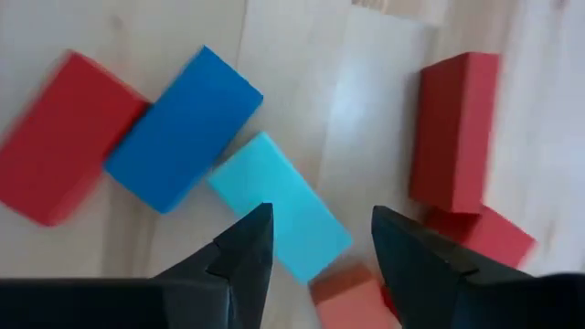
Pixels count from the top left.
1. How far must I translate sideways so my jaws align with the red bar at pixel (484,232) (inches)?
right by 2.6 inches
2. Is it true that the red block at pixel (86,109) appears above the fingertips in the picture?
yes
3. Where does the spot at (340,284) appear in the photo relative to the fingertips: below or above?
below
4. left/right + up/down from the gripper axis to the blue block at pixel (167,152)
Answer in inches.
left by 2.3 inches, then up by 0.9 inches
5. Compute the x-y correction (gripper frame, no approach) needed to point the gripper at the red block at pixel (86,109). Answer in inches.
left by 3.4 inches, then up by 1.5 inches
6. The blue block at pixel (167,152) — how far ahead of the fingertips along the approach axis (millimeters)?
11 millimeters
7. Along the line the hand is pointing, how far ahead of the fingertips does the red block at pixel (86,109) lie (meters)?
0.012 meters
